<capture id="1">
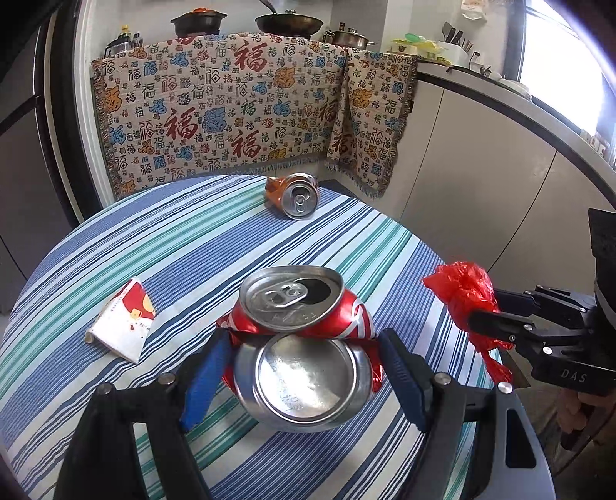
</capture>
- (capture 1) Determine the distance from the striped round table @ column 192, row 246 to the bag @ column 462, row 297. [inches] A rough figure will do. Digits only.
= 11
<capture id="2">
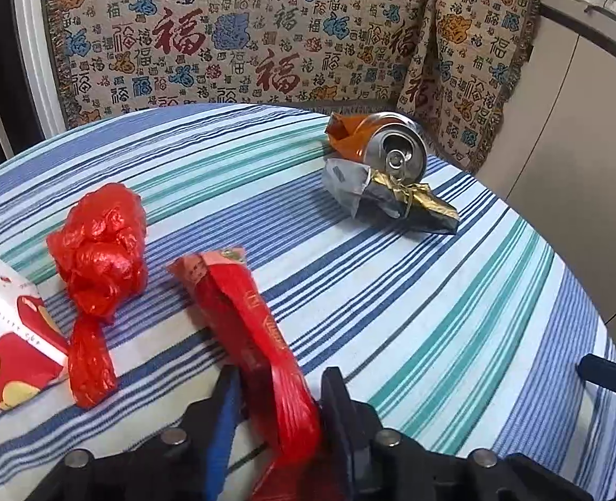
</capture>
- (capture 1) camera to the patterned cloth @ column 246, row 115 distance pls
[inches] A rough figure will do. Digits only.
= 28
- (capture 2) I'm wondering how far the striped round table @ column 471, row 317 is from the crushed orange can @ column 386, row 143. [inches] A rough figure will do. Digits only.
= 5
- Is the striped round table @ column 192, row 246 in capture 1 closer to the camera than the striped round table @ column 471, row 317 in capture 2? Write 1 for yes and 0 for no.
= 0
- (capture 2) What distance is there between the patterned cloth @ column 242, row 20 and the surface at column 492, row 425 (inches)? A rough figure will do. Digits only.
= 32
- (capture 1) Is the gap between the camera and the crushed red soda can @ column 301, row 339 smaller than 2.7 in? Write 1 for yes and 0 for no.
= 0
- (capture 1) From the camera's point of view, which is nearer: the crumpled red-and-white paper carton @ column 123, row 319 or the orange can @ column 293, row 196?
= crumpled red-and-white paper carton
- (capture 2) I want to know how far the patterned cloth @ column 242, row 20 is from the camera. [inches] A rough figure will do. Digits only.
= 24
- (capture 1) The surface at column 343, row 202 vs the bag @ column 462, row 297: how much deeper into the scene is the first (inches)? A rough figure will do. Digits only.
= 9
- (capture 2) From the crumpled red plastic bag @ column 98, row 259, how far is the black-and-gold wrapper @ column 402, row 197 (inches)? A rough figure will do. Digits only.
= 7
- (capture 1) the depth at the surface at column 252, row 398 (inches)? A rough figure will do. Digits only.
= 4
